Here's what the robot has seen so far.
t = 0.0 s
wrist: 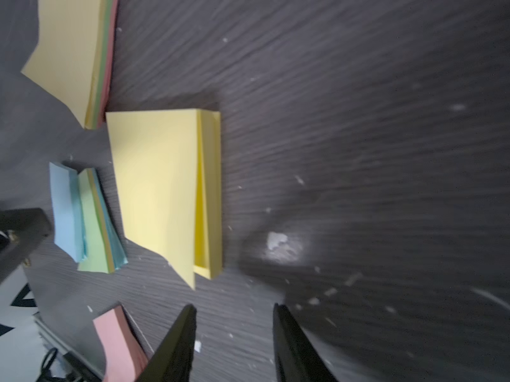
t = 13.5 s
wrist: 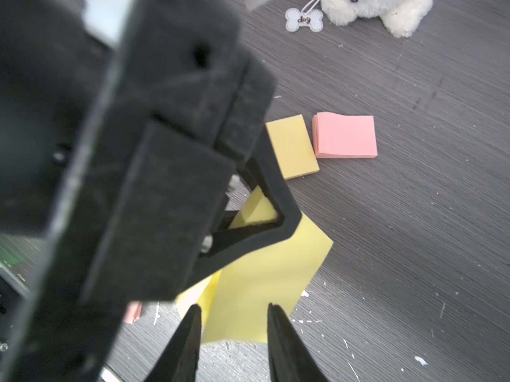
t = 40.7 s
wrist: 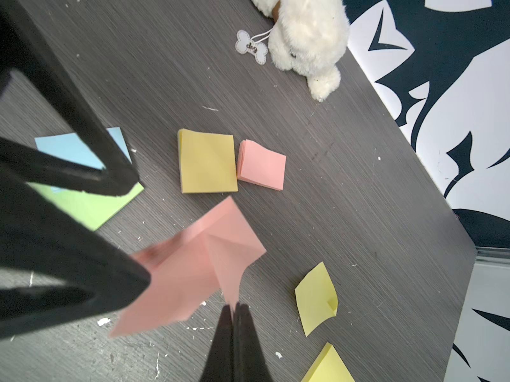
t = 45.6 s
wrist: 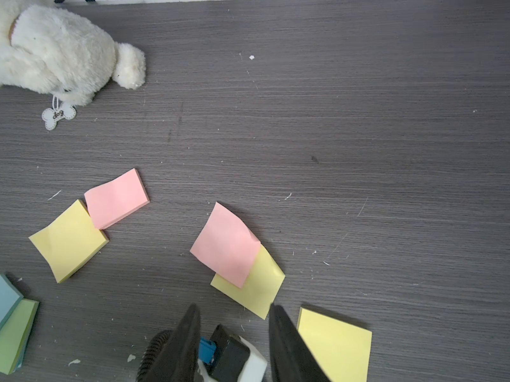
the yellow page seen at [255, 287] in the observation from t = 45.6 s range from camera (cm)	26
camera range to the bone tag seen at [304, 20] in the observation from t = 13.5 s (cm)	32
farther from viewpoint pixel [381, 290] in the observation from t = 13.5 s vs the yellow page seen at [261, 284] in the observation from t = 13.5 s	pixel [381, 290] in the observation from t = 13.5 s
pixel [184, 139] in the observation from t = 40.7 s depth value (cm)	26
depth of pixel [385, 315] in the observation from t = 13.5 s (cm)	25
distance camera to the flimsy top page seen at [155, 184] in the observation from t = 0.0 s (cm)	10
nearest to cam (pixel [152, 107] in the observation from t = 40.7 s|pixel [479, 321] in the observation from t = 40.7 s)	pixel [152, 107] in the observation from t = 40.7 s
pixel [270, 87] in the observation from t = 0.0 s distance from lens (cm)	8
